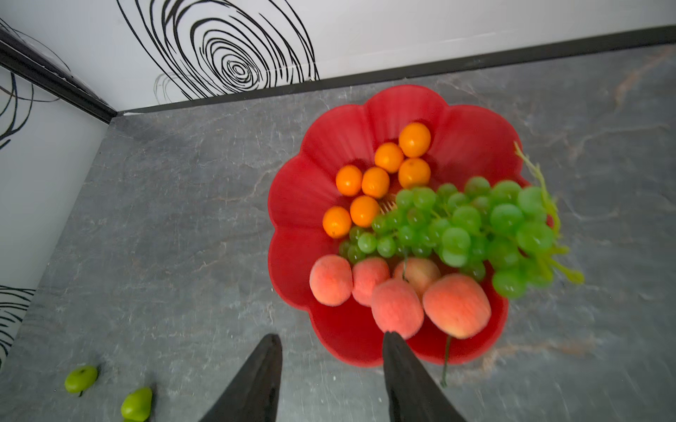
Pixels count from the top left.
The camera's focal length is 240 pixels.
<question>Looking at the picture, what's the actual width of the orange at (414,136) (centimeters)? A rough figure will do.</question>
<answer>~3 cm</answer>
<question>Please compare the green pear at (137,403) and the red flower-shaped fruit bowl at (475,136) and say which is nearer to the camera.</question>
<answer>The red flower-shaped fruit bowl</answer>
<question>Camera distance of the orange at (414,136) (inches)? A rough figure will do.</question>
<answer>~9 in</answer>
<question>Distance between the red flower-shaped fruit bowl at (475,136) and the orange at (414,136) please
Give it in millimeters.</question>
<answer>~55 mm</answer>
